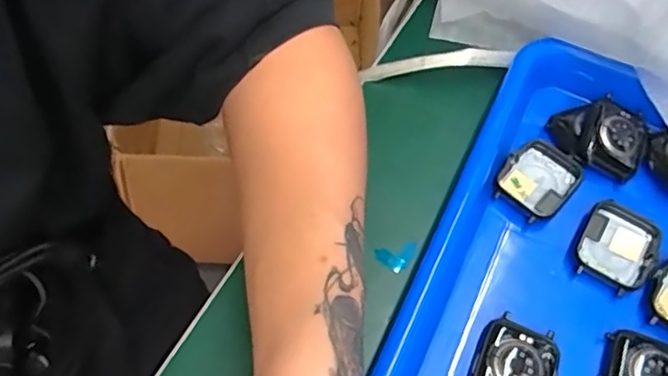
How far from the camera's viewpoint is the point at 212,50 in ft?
0.961

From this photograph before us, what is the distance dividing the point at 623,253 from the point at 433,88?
14.3cm

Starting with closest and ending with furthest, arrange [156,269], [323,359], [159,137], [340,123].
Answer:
[323,359], [340,123], [156,269], [159,137]

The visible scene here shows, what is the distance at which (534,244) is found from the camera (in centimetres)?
31.5

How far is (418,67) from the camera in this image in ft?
1.167

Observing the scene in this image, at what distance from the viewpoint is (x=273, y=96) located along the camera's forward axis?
0.284 metres

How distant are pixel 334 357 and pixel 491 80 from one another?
221 millimetres

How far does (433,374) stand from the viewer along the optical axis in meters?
0.284

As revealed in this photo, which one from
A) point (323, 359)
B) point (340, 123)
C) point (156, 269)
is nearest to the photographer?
point (323, 359)

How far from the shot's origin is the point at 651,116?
33.8 cm

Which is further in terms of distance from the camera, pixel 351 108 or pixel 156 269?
pixel 156 269

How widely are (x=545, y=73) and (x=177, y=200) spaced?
84.8 cm

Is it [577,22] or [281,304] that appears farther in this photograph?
[577,22]

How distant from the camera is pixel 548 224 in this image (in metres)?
0.315

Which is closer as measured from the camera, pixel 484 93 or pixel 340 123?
pixel 340 123

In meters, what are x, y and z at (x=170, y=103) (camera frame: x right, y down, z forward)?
(-0.111, -0.057, 0.389)

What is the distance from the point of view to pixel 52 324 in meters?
0.387

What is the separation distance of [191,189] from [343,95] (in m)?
0.837

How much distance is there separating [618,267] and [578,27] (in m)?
0.137

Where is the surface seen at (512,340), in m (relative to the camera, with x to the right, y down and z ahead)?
(0.086, 0.074, 0.280)

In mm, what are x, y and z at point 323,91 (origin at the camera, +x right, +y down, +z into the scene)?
(-5, -47, 282)

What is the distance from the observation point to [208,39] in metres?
0.290

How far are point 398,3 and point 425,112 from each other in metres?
0.365
